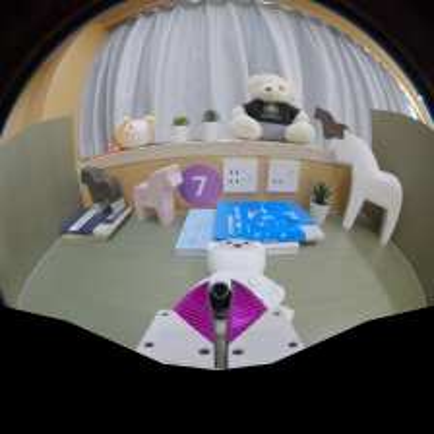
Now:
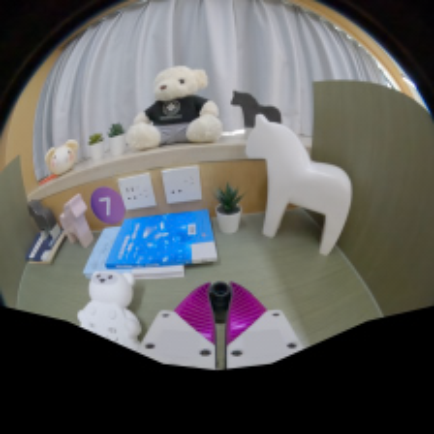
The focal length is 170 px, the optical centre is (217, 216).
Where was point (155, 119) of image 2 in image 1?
[255, 115]
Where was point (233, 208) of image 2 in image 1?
[323, 202]
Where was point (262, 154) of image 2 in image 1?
[350, 159]
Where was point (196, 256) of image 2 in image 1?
[309, 234]
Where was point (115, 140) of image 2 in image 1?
[210, 125]
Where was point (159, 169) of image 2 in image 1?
[266, 158]
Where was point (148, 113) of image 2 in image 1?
[247, 108]
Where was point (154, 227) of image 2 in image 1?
[256, 211]
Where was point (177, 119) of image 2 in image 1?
[276, 119]
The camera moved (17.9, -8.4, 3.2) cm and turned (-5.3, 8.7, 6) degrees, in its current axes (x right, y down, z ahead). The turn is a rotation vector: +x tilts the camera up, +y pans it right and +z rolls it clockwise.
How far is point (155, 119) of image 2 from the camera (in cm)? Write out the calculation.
Match in image 1: (255, 115)
Lens distortion: too large to triangulate
Depth by eye ≈ 37.2 cm
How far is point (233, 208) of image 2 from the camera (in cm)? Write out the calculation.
Match in image 1: (323, 202)
Lens distortion: too large to triangulate
Depth by eye ≈ 39.4 cm
